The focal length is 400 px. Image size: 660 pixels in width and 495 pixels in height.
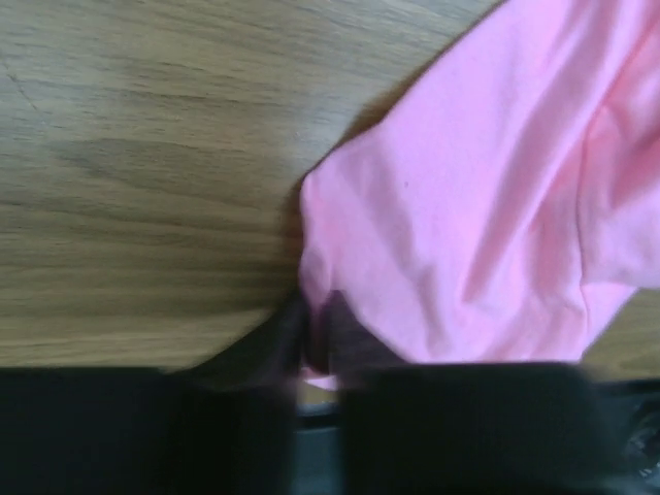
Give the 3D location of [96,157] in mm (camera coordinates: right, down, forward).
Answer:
(-63, -25, 106)

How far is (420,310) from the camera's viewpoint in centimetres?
16.8

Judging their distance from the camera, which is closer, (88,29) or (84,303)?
(88,29)

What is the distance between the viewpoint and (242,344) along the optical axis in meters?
0.093

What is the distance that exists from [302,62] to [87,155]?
2.43 inches

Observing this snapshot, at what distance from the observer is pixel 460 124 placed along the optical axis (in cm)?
13.1

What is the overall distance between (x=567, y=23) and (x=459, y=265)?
0.289ft

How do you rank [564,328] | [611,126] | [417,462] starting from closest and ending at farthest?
[417,462], [611,126], [564,328]

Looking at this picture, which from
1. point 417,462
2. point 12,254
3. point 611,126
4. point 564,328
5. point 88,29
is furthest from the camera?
point 564,328

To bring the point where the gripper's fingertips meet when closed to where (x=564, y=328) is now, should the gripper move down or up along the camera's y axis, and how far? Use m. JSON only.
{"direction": "down", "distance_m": 0.021}

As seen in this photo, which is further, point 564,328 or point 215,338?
point 564,328

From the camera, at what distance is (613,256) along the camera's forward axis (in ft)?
0.562

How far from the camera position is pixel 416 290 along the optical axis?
6.36 inches

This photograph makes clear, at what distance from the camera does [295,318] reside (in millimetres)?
112

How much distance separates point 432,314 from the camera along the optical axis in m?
0.171

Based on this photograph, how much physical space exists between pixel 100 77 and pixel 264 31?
4.1cm

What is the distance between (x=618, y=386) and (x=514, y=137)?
0.235m

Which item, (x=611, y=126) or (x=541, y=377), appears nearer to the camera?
(x=541, y=377)

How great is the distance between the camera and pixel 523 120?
137 mm

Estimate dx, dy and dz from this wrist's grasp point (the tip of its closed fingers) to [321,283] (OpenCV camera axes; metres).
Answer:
(0.002, -0.005, -0.003)

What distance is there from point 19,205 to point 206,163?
0.050m

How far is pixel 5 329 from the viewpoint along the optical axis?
0.126m

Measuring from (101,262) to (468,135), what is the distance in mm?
124

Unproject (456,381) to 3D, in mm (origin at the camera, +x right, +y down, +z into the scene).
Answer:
(10, 11, 34)

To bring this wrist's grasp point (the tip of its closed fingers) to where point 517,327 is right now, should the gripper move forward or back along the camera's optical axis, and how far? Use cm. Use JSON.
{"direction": "forward", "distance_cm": 4.3}

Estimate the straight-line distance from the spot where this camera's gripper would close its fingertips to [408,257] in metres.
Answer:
0.037

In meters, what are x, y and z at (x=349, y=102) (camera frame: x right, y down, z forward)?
(0.005, -0.044, 0.117)
